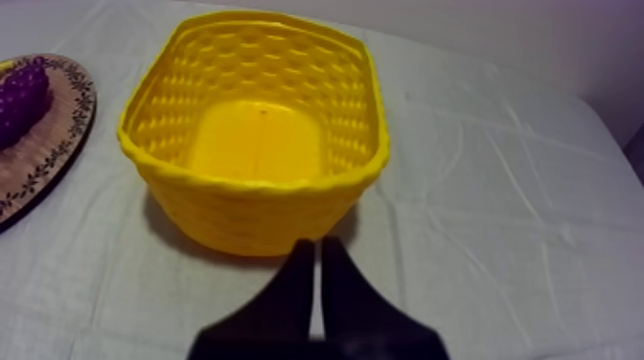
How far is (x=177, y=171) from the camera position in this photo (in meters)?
0.202

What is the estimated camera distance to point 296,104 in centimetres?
39.7

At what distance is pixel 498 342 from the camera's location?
0.911 feet

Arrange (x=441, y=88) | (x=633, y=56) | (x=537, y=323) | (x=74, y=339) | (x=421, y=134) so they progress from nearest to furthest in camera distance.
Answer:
(x=74, y=339) < (x=537, y=323) < (x=421, y=134) < (x=441, y=88) < (x=633, y=56)

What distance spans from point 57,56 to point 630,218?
2.851 feet

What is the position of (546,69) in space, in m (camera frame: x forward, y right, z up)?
(0.632, 0.427, 0.224)

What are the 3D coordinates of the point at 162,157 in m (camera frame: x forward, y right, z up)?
(0.280, -0.138, 0.019)

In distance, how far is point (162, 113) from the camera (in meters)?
0.280

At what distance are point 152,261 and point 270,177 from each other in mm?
130

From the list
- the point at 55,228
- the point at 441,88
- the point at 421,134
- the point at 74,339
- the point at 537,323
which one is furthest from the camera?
the point at 441,88

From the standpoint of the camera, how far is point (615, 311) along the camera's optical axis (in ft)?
1.057

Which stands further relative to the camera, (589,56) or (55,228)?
(589,56)

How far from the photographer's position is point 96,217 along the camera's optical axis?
0.273 metres

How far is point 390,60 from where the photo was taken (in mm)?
547

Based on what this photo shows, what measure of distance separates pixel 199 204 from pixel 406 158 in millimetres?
250

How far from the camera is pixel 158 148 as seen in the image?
0.272 m

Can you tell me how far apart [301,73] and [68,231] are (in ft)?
0.900

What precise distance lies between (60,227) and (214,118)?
190 millimetres

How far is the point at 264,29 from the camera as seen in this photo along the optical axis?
347 millimetres

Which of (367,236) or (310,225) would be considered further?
(367,236)

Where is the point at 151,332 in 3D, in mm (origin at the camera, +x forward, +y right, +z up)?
(226, -128, -107)

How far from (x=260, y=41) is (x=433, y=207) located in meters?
0.243

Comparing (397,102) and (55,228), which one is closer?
(55,228)
